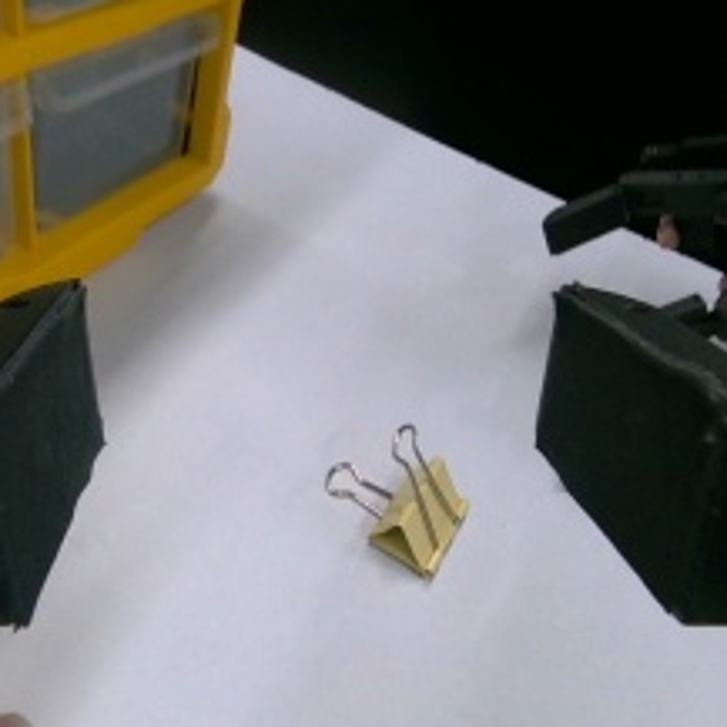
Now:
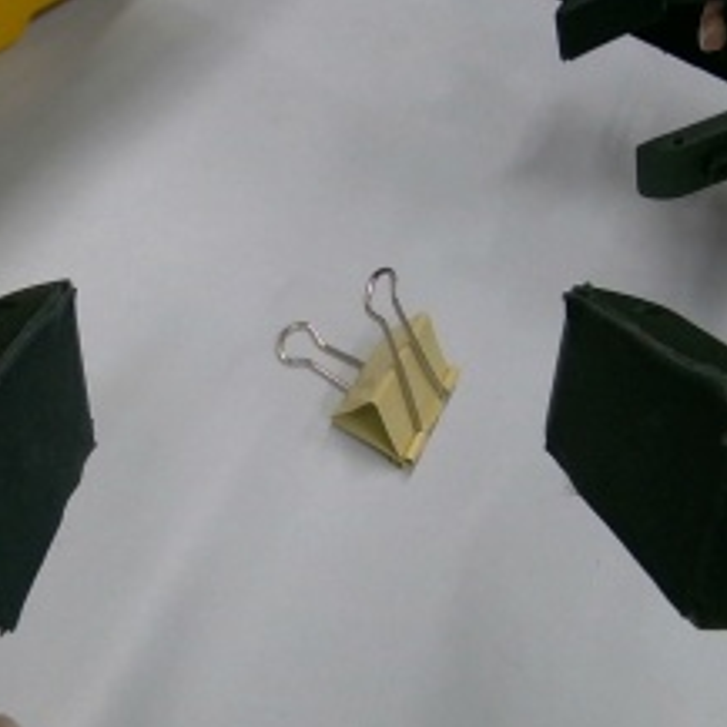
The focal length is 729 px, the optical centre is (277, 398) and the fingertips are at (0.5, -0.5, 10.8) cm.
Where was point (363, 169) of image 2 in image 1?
[392, 342]
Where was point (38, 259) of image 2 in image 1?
[145, 413]
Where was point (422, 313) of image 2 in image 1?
[438, 457]
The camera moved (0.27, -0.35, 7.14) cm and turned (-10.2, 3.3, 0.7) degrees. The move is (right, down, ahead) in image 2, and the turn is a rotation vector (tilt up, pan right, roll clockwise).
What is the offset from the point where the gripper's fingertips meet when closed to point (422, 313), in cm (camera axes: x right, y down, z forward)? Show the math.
In image 1: (438, 457)
Lens distortion: small
With the camera's turn undone = (438, 457) rotated by (10.2, -3.3, -0.7) degrees = (395, 325)
Disparity in x = 395 - 422 = -27 px
Pixels from centre = 395 - 277 = 118 px
Depth = (focal length * move right - pixels from centre * move ahead) / disparity = (729 * 0.27 - 118 * 7.14) / (-27) = (196.83 - 842.52) / (-27) = -645.69 / (-27) = 23.9 cm
Right of the camera = (x - centre x) * depth / focal length = (422 - 277) * 23.9 / 729 = 4.8 cm
Down from the camera = (y - centre y) * depth / focal length = (313 - 398) * 23.9 / 729 = -2.8 cm
Offset = (right, down, depth) - fingertips = (4.8, -2.8, 23.9) - (0.5, -0.5, 10.8) = (4.3, -2.3, 13.1) cm
Would the fingertips close on that exact spot? no
